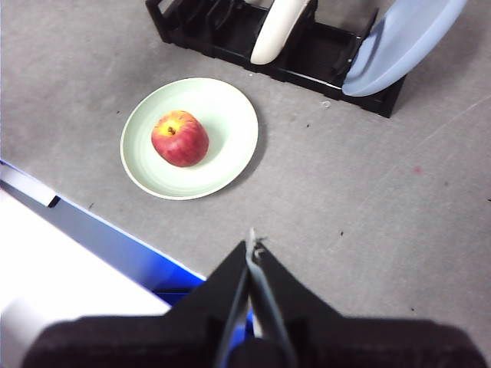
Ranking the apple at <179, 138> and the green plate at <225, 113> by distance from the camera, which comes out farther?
the green plate
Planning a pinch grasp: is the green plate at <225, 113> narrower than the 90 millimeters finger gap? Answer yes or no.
no
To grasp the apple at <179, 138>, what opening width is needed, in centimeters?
7.6 centimeters
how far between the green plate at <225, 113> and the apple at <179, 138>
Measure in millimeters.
107 millimeters
